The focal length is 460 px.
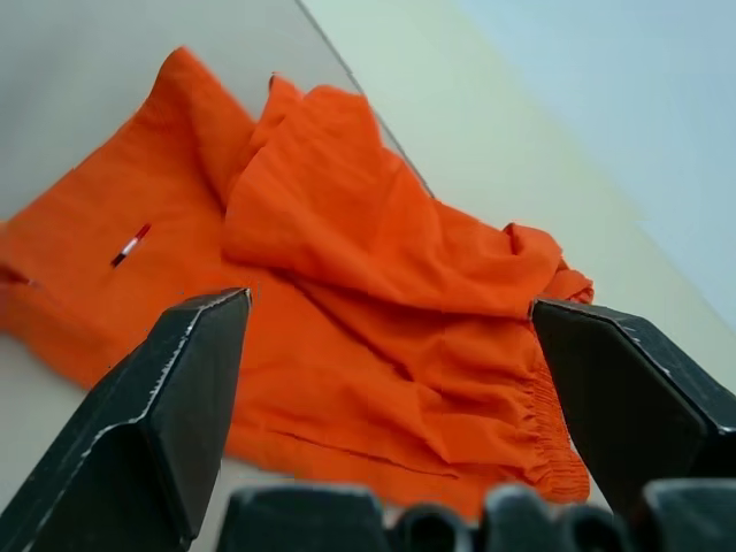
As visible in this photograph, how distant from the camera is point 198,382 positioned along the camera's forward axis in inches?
2.74

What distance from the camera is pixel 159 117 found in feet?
0.913

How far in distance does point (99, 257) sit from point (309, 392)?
5.03 inches

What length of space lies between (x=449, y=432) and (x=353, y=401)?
0.063 m

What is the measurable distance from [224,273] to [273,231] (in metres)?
0.037

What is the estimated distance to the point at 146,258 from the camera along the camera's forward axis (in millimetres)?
242

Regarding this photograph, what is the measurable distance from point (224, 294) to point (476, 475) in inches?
8.78

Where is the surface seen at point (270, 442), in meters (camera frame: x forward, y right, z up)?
(0.224, -0.046, -0.083)

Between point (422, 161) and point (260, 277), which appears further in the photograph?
point (422, 161)

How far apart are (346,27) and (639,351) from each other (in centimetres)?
45.8

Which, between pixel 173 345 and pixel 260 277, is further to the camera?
pixel 260 277

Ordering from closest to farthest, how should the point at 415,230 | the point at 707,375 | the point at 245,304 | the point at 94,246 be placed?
1. the point at 707,375
2. the point at 245,304
3. the point at 94,246
4. the point at 415,230

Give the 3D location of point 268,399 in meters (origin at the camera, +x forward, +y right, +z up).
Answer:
(0.229, -0.048, -0.063)

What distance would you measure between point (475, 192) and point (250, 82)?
0.725 ft

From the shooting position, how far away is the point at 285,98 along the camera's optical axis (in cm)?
33.2

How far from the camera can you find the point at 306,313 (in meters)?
0.270

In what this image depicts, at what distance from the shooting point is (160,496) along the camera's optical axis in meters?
0.062

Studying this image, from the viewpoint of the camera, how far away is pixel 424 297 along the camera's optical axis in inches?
11.33

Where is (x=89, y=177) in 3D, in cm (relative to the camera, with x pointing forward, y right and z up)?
(24.6, -15.0, 5.4)

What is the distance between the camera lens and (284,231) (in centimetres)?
26.9

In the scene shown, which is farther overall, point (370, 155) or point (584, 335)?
point (370, 155)

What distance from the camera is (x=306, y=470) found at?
0.227 m

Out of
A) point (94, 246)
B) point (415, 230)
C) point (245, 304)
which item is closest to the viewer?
point (245, 304)
